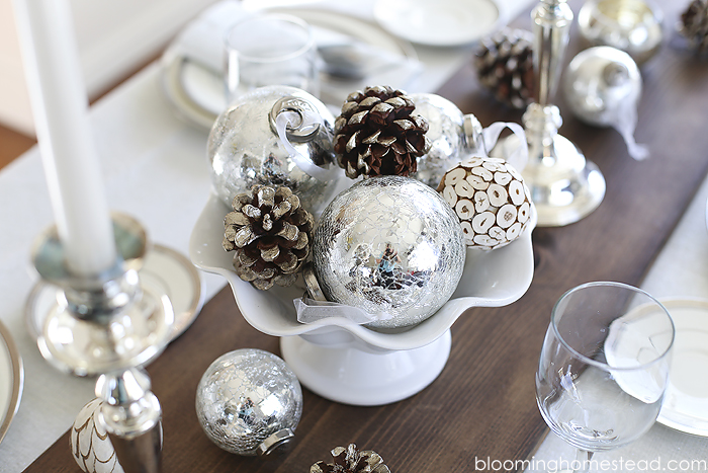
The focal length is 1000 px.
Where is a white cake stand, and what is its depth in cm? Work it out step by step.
Position in the image: (359, 346)
Endpoints: (192, 261), (514, 301)
Size in the image = √((514 − 192)² + (301 − 261)²) = 324 px
True size ≈ 23.0 cm
Depth = focal length × true size ÷ size in the image = 1000 × 23.0 ÷ 324 = 71.0 cm
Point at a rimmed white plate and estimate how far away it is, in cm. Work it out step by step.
Position in the image: (209, 85)
Endpoints: (165, 91), (406, 41)
Size in the image = √((406 − 165)² + (91 − 41)²) = 246 px
True size ≈ 25.4 cm
Depth = focal length × true size ÷ size in the image = 1000 × 25.4 ÷ 246 = 103.3 cm
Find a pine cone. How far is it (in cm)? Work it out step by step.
Position in the image: (268, 236)
Endpoints: (266, 185), (269, 288)
Size in the image = √((269 − 266)² + (288 − 185)²) = 103 px
True size ≈ 6.8 cm
Depth = focal length × true size ÷ size in the image = 1000 × 6.8 ÷ 103 = 66.0 cm
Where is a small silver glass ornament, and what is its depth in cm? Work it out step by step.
Position in the image: (389, 251)
Endpoints: (319, 223), (458, 278)
Size in the image = √((458 − 319)² + (278 − 223)²) = 149 px
True size ≈ 9.7 cm
Depth = focal length × true size ÷ size in the image = 1000 × 9.7 ÷ 149 = 65.1 cm
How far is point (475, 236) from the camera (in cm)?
70.2
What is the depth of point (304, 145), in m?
0.696
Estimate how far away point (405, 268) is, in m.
0.633
